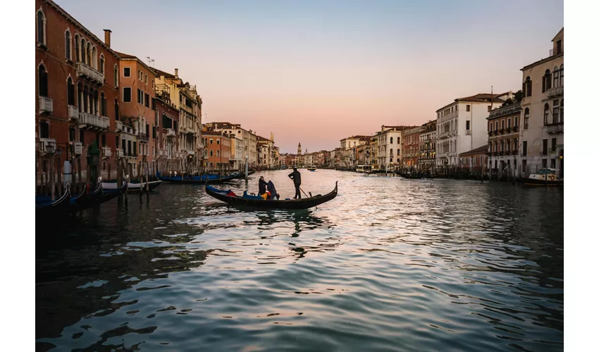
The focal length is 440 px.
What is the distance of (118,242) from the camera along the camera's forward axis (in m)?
8.81

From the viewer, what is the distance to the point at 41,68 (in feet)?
54.5

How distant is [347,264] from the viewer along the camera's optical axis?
271 inches

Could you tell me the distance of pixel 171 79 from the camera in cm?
4053

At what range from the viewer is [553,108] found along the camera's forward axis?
29.0 m

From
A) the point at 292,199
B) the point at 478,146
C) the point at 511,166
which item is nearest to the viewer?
the point at 292,199

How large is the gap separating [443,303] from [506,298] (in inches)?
33.0

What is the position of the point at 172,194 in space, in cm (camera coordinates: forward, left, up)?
(2208, 642, -94)

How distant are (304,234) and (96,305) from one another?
5418mm

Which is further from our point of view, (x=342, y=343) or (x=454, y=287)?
(x=454, y=287)

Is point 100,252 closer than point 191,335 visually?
No

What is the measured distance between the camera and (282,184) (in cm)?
3934

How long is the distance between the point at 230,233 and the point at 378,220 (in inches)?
178

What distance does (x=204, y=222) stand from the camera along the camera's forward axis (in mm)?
11719

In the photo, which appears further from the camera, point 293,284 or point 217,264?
point 217,264

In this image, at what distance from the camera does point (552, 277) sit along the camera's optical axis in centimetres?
613

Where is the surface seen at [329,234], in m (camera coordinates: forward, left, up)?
(9.80, -0.67, -1.32)

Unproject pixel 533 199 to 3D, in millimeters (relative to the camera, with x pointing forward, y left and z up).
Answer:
(18844, -10101, -1018)

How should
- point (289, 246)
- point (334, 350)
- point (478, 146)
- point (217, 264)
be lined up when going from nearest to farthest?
point (334, 350) → point (217, 264) → point (289, 246) → point (478, 146)

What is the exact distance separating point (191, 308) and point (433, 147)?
60.3 metres

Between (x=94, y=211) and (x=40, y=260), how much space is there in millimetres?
7504

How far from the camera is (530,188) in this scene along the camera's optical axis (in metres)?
27.0

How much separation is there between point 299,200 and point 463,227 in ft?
16.4
